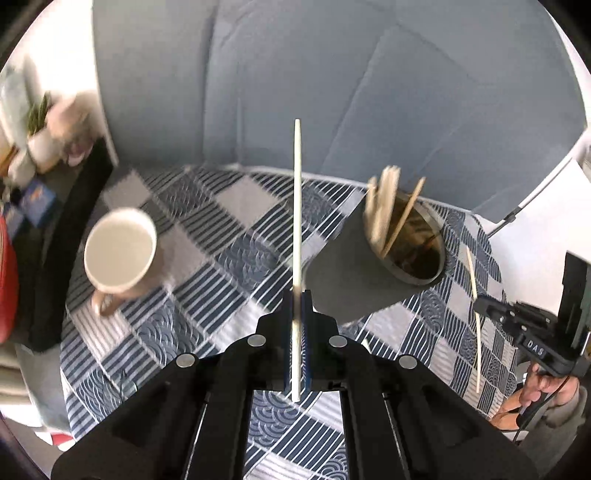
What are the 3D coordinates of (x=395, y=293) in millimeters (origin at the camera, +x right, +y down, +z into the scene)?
(90, 47, 184)

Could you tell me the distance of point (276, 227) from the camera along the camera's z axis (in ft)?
1.14

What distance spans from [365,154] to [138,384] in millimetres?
493

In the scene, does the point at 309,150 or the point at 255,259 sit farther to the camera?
the point at 309,150

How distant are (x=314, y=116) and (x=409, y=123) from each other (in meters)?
0.16

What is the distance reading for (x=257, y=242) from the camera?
325 mm

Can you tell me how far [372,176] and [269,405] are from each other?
1.414 ft

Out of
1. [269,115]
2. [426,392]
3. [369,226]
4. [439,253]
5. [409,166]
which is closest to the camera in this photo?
[426,392]

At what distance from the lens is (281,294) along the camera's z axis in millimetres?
297

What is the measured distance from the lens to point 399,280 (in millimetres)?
165

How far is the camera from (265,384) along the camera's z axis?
0.206 ft

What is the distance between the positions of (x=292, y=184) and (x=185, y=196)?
185 millimetres

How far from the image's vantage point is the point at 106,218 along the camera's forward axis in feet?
0.67

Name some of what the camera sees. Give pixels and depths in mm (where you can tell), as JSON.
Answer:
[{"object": "blue-and-white patterned tablecloth", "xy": [229, 259], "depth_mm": 301}, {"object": "pale chopstick", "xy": [296, 207]}, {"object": "dark holder cup", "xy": [355, 281], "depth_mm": 202}, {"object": "beige mug", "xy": [122, 251], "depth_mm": 215}]

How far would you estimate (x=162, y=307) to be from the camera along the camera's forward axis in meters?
0.24

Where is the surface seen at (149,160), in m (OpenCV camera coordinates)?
(-0.260, -0.144, 0.331)

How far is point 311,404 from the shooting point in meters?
0.23

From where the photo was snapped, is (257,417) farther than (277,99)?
No
